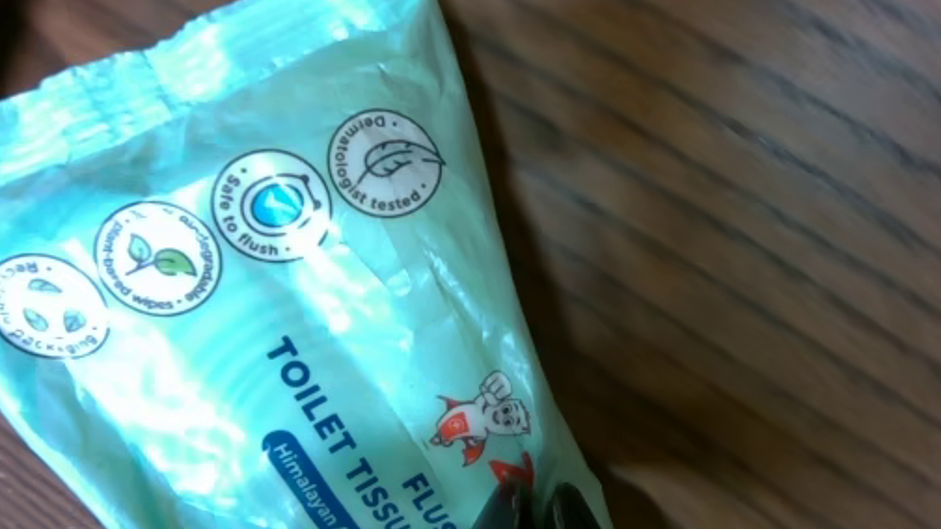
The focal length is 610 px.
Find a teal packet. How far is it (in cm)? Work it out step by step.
Position in the image: (237, 336)
Edges: (2, 411), (502, 251)
Size in the image = √((502 − 2)² + (411 − 251)²) = 525 px
Physical size ≈ 8.5 cm
Distance from the camera = focal length × physical size ÷ size in the image = 610 × 8.5 ÷ 525 = 9.9 cm
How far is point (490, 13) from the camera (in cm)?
9.2
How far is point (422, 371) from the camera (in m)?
0.093
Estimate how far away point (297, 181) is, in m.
0.086
